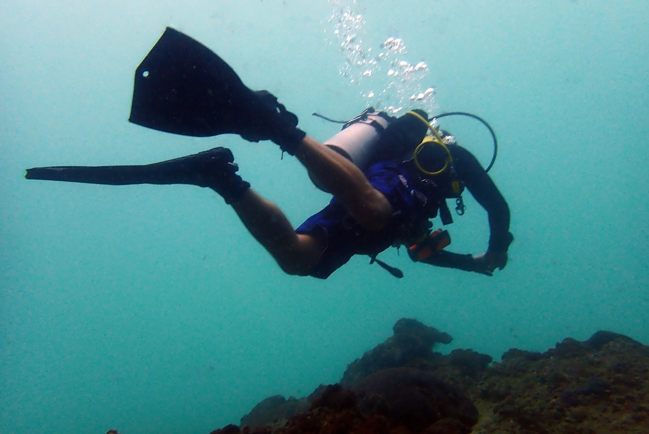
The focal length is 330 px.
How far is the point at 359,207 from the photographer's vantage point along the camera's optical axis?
2895 millimetres

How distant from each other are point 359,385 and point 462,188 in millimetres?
4277

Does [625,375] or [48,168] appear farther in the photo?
[625,375]

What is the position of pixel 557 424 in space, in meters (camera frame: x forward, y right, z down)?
(3.99, 2.82, 2.52)

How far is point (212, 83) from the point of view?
2559mm

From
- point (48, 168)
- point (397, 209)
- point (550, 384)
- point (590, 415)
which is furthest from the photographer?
point (550, 384)

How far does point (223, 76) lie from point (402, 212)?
2069 mm

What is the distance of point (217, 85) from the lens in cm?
256

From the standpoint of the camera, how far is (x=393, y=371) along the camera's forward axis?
5781 millimetres

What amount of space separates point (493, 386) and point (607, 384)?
1.75 meters

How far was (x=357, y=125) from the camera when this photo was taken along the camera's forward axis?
4.04m

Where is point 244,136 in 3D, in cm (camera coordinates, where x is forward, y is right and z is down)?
(281, -68, -69)

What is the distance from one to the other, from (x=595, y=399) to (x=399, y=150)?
13.6 feet

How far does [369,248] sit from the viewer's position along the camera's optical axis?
11.8ft

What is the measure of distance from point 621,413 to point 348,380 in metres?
8.07

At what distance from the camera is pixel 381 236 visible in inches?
137

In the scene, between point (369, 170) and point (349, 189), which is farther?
point (369, 170)

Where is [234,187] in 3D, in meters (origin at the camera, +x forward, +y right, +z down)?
(2.72, -0.74, -0.25)

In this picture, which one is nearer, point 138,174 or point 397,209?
point 138,174

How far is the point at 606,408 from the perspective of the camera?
4129mm

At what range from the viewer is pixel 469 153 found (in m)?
4.45

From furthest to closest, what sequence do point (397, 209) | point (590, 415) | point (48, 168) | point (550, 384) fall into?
point (550, 384)
point (590, 415)
point (397, 209)
point (48, 168)

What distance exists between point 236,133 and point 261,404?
13404 mm
